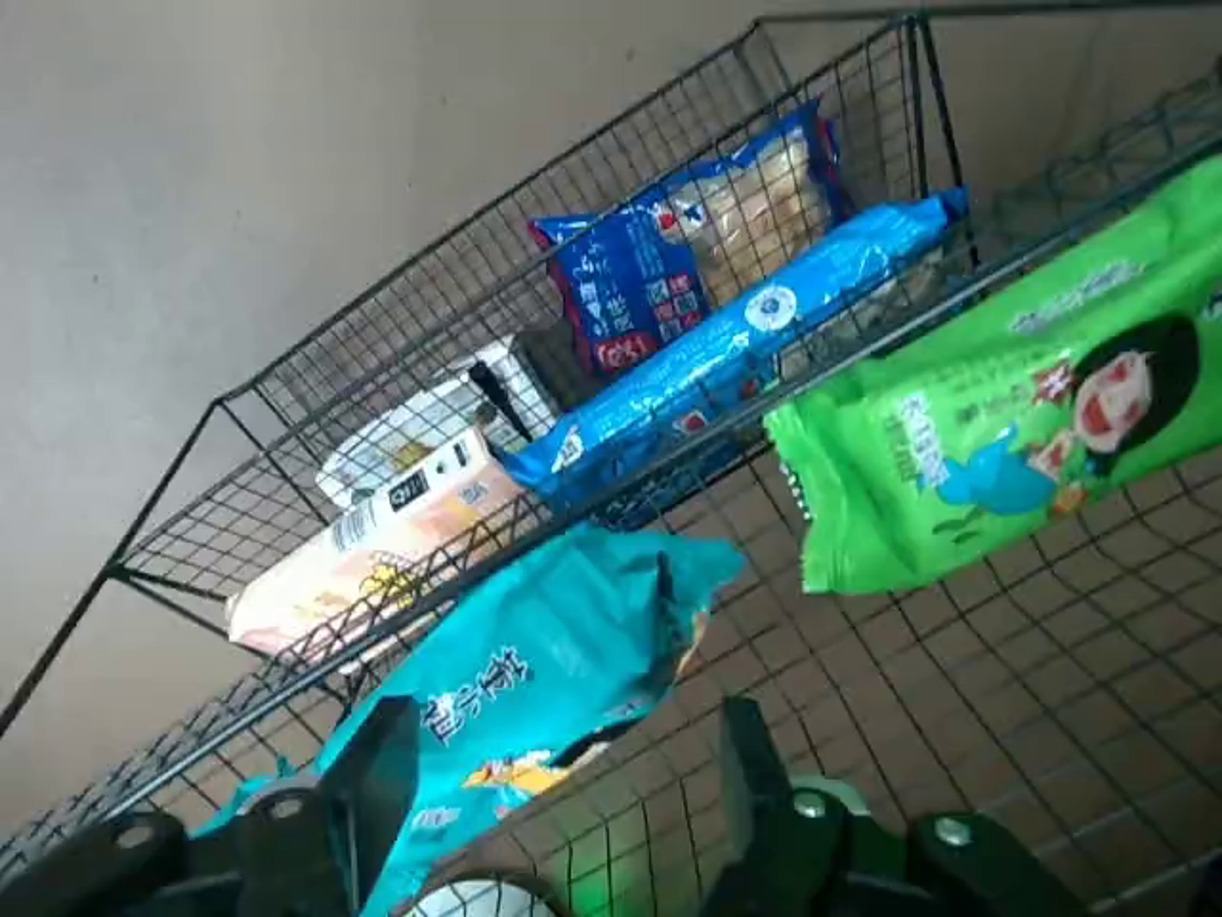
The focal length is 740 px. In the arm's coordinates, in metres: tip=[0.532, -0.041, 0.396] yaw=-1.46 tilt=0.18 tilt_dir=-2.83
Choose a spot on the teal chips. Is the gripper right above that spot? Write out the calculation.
Teal chips: pixel (543, 658)
Going straight down, the gripper lands at: (573, 720)
Offset right in the picture ≈ -0.005 m
Offset up in the picture ≈ 0.017 m
Picture right, in the arm's axes = (cos(yaw), sin(yaw)) = (cos(-1.46), sin(-1.46)) = (0.111, -0.994)
Picture up, in the arm's axes = (-sin(yaw), cos(yaw)) = (0.994, 0.111)
Move = offset right · picture right + offset up · picture up = -0.005 · (0.111, -0.994) + 0.017 · (0.994, 0.111) = (0.016, 0.007) m
New position = tip + move = (0.532, -0.041) + (0.016, 0.007) = (0.548, -0.034) m
Length of the move = √(0.016² + 0.007²) = 0.017 m
Lined up (within 0.02 m)? 0.017 < 0.02, so yes
